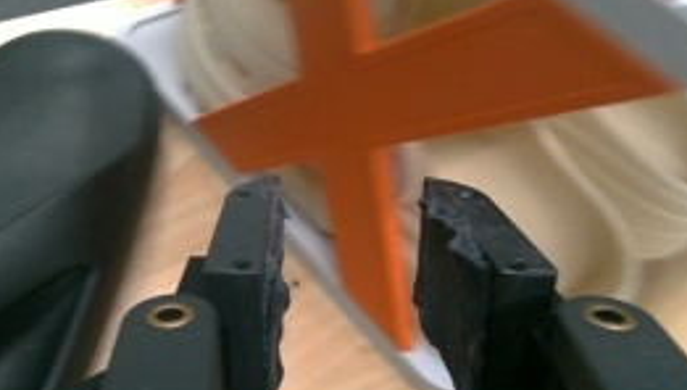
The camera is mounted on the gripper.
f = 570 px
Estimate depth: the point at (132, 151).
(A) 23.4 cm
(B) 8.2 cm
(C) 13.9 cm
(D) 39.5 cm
A
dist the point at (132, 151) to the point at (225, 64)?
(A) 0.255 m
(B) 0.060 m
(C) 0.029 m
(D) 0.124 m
B
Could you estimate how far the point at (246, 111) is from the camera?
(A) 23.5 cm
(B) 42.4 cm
A
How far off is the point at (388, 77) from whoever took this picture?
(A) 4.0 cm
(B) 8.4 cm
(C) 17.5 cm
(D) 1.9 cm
C
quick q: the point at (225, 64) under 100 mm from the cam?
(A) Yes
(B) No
B
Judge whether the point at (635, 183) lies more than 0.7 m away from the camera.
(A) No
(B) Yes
A
